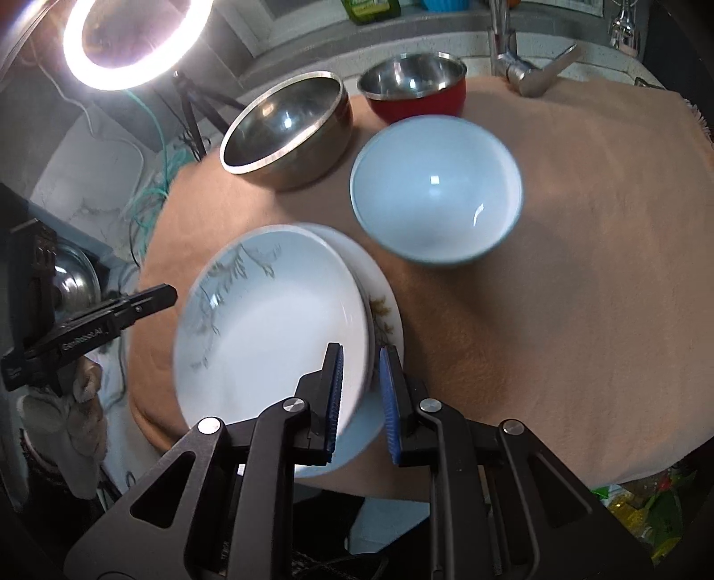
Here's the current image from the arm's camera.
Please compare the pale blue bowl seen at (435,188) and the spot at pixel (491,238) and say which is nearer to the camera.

the spot at pixel (491,238)

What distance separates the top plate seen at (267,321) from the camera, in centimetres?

about 21.7 centimetres

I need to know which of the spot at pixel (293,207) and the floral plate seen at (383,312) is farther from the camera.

the spot at pixel (293,207)

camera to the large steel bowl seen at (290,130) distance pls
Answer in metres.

about 0.269 metres

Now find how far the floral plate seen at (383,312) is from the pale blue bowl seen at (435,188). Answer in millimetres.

about 98 millimetres

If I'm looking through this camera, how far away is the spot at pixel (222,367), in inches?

about 8.4 inches

